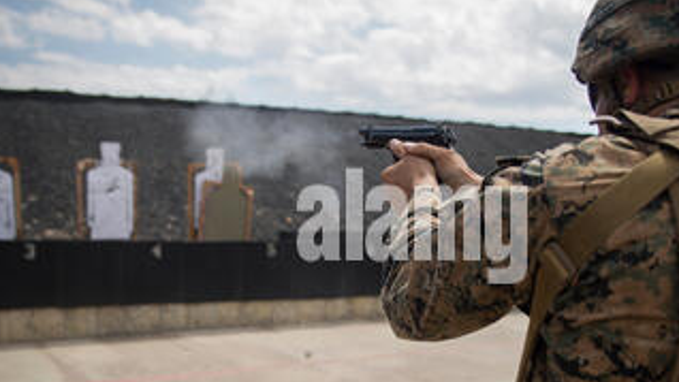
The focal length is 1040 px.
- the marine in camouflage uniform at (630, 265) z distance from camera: 1.37m
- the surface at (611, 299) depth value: 1.38m
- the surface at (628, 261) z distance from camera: 1.37m
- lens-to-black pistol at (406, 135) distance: 1.96m
